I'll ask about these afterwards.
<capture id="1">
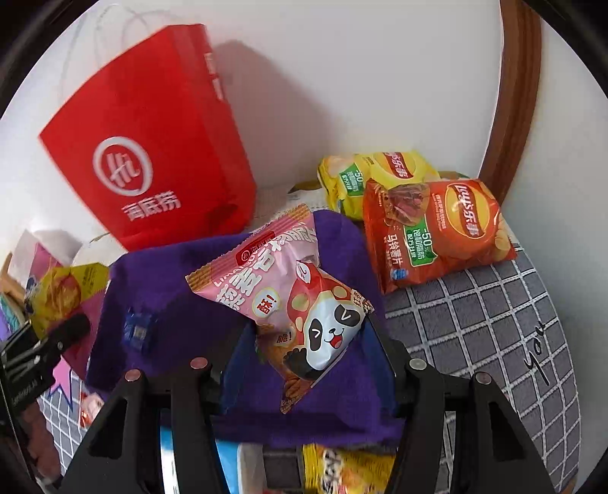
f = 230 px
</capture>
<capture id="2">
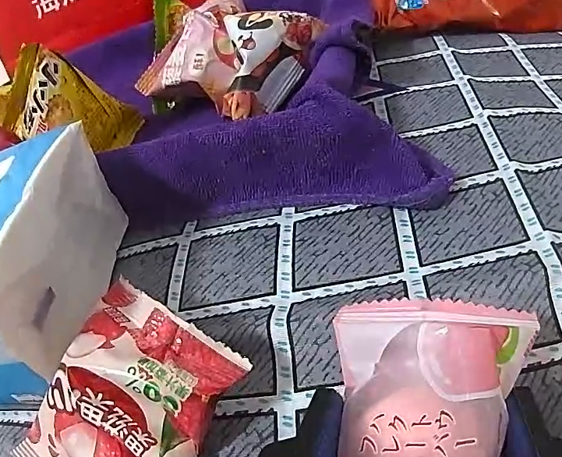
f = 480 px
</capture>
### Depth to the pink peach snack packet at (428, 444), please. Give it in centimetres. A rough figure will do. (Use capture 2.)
9

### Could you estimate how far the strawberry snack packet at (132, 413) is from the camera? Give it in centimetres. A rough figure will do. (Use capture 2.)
12

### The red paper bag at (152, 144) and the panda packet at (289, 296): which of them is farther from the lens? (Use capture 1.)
red paper bag

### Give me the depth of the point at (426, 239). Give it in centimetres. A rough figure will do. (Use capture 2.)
15

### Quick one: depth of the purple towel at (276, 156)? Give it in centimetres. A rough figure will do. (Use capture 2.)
18

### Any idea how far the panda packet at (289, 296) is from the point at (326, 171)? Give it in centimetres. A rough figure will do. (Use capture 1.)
24

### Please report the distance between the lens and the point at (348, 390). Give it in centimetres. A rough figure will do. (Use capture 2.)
10

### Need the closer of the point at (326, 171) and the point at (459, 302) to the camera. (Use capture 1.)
point at (459, 302)

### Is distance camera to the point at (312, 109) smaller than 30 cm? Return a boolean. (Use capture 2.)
True

